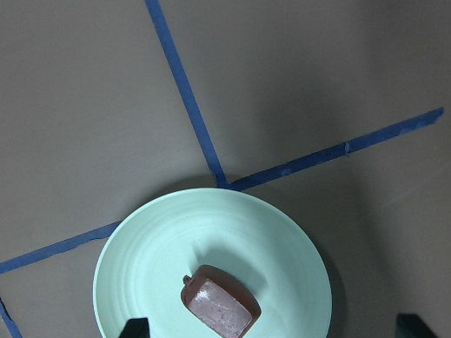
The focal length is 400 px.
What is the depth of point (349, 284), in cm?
35.0
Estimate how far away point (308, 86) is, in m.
0.319
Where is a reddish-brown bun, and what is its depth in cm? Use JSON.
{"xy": [220, 303], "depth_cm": 31.0}
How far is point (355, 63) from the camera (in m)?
0.314
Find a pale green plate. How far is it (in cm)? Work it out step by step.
Position in the image: (146, 268)
Endpoints: (93, 288), (330, 288)
Span in the image = 330 − 93 = 237 px
Actual span ≈ 19.7 cm
Depth = focal length × actual span / span in the image = 400 × 19.7 / 237 = 33.2 cm
